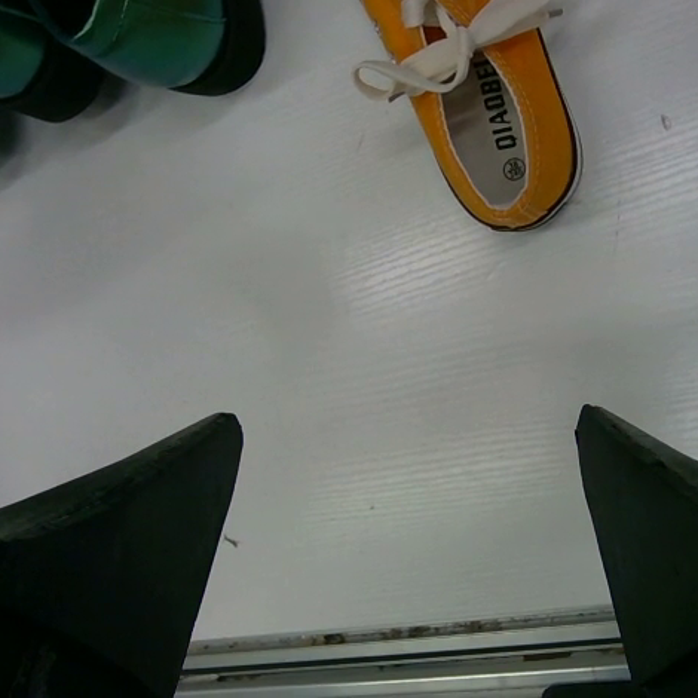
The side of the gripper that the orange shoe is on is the right.
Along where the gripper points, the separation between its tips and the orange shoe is 127 millimetres.
